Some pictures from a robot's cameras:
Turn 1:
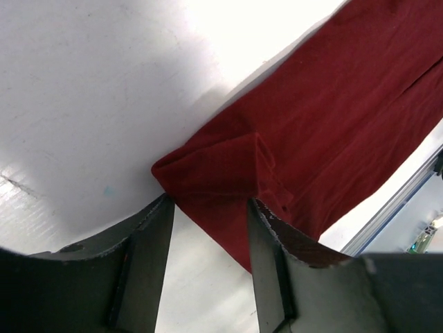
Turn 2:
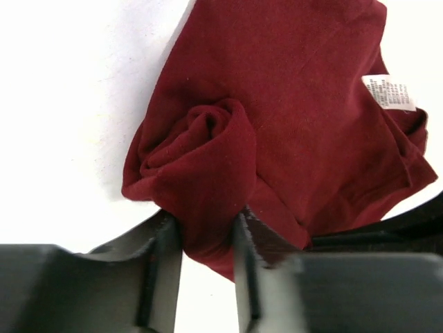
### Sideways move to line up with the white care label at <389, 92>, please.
Right by 0.121 m.

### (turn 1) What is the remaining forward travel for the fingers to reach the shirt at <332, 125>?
0.076 m.

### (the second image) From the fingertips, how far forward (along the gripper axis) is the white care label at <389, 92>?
0.078 m.

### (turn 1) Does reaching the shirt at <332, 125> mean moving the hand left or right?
Right.

